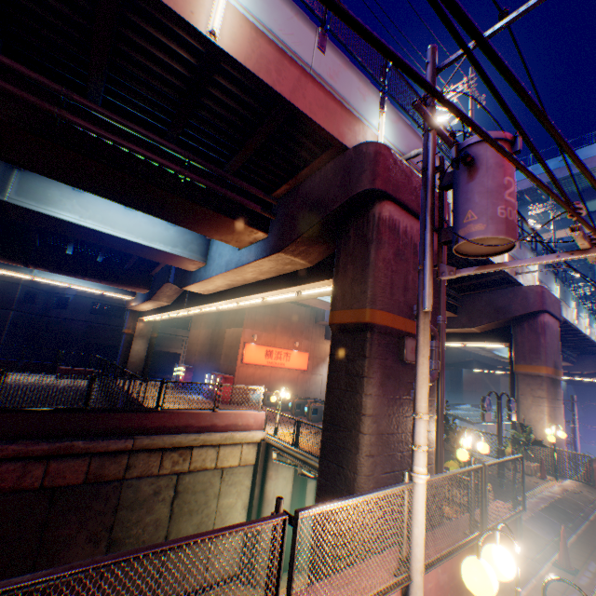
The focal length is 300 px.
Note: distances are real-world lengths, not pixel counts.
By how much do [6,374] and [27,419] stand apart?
5.22 ft

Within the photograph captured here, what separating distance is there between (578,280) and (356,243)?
63165 millimetres

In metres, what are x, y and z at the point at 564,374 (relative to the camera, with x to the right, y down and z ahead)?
(34.81, 10.02, 38.88)

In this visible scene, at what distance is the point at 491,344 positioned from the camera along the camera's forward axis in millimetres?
18453

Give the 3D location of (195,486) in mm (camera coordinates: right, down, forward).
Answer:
(-4351, 7974, 12602)

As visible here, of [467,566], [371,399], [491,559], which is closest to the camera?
[467,566]

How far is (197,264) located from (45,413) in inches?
318

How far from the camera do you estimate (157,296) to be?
21.6 m

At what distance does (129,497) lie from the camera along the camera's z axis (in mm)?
11117

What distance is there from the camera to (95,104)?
699cm

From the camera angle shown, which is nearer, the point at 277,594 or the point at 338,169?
the point at 277,594

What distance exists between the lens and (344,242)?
25.9 ft

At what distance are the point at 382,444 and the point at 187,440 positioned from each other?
9.17 m

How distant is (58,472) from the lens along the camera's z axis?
9906 millimetres

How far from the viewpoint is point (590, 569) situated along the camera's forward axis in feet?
22.0

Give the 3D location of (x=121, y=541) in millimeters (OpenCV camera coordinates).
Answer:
(-6422, 8861, 10844)

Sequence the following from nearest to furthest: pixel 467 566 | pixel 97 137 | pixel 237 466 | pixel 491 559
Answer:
pixel 467 566 < pixel 491 559 < pixel 97 137 < pixel 237 466

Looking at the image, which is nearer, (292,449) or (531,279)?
(292,449)

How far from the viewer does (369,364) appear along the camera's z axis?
661 cm

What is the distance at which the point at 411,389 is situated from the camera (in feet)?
24.1

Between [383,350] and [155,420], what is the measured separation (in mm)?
10057

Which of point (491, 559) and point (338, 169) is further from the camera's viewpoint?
point (338, 169)

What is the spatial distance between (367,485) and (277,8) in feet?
34.4
